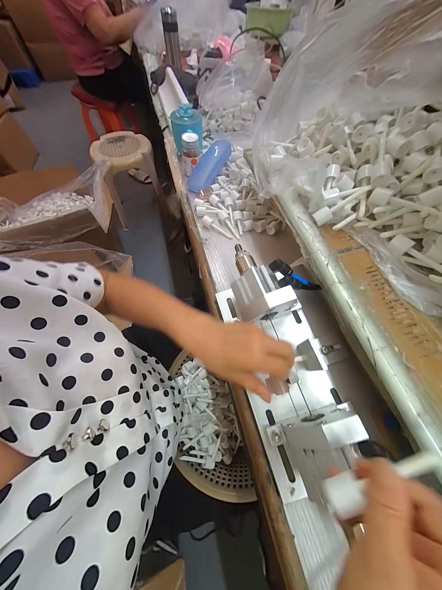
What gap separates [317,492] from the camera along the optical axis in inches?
7.75

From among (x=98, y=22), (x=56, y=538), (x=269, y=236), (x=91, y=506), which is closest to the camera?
(x=56, y=538)

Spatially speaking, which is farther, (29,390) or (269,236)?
(269,236)

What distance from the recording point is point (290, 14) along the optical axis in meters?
1.197

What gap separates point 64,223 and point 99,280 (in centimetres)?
77.7

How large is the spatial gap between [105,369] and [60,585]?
0.131 meters

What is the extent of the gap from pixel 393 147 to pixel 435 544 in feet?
1.292

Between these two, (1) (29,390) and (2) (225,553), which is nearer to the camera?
(1) (29,390)

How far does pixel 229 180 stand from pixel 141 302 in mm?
399

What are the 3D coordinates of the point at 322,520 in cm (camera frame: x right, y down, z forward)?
(11.9, 26.4, 22.9)

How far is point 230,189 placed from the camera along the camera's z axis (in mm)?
470

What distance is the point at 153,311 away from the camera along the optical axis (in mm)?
265

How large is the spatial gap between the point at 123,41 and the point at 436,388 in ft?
7.644

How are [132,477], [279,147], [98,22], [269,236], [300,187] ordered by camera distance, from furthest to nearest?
[98,22] → [269,236] → [279,147] → [300,187] → [132,477]

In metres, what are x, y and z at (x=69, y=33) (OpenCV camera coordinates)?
(-0.932, -1.606, 1.204)

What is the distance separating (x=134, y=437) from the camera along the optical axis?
18.6cm

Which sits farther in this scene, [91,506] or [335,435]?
[335,435]

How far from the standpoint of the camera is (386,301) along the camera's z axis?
0.240 meters

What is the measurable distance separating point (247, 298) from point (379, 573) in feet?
0.751

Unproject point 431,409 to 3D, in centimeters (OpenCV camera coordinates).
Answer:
(19.4, 10.6, 18.1)

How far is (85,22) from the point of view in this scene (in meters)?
1.190

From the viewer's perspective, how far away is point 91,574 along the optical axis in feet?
0.430

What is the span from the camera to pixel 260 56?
1.883 ft
